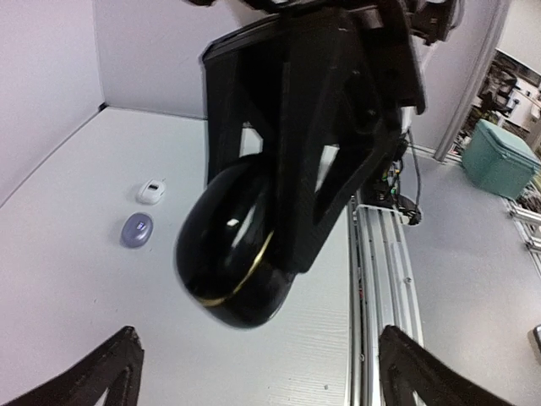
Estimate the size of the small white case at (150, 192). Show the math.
True size ≈ 5.0 cm
Endpoints: (145, 204), (157, 180)
Size in the image = √((157 - 145)² + (204 - 180)²) = 27 px
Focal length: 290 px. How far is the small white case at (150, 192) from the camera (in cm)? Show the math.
Distance from the camera = focal length × true size / size in the image = 290 × 5.0 / 27 = 53.7 cm
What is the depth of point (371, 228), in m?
0.521
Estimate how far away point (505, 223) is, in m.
0.585
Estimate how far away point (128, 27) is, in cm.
62.7
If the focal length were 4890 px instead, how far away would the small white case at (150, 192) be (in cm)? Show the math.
Distance from the camera = focal length × true size / size in the image = 4890 × 5.0 / 27 = 905.6 cm
